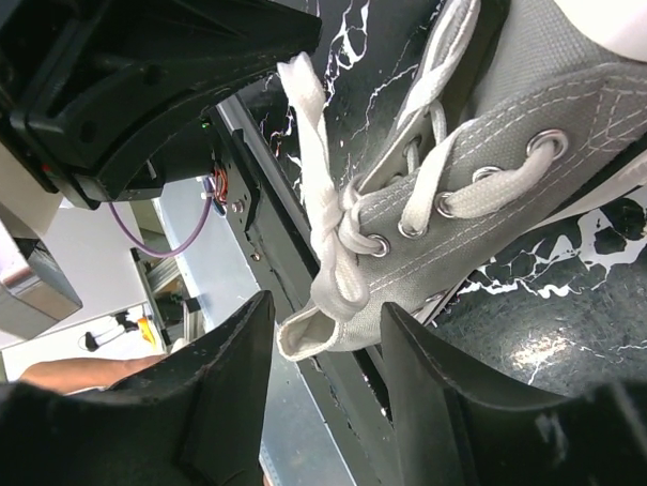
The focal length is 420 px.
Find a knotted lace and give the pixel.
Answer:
(340, 232)

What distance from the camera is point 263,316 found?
13.2 cm

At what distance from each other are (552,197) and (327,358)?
0.283 meters

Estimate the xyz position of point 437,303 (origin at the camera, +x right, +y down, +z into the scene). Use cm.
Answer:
(6.0, 3.2, 21.8)

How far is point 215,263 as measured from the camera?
0.619 meters

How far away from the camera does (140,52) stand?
0.165 meters

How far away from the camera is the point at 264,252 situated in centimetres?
42.3

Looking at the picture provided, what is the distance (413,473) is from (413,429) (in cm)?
1.0

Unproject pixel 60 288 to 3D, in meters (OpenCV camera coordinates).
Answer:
(-0.093, 0.016, 0.148)

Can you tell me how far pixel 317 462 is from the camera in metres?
0.470

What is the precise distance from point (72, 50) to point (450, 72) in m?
0.126

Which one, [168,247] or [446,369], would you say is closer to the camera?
[446,369]

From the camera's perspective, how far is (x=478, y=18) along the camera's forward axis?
0.375 ft

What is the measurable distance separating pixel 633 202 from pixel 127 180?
18.9cm

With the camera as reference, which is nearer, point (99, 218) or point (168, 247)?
point (99, 218)

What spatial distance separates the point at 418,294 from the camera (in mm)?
151

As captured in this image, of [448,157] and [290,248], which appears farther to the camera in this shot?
[290,248]

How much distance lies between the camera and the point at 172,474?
0.206 ft
